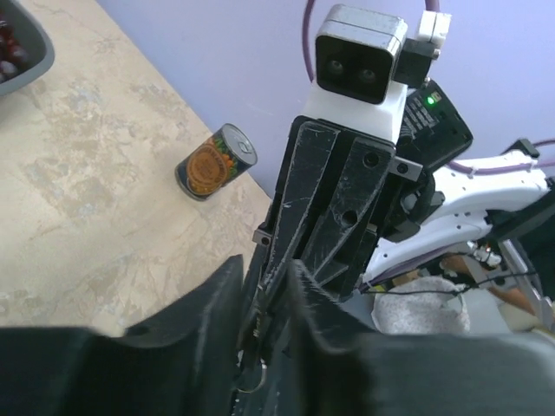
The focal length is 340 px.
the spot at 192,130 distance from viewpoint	63.6 cm.
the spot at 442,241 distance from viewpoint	47.8 cm.
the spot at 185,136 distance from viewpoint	60.5 cm.
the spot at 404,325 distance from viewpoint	78.0 cm.
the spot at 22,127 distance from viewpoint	35.6 cm.
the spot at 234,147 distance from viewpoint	48.4 cm.
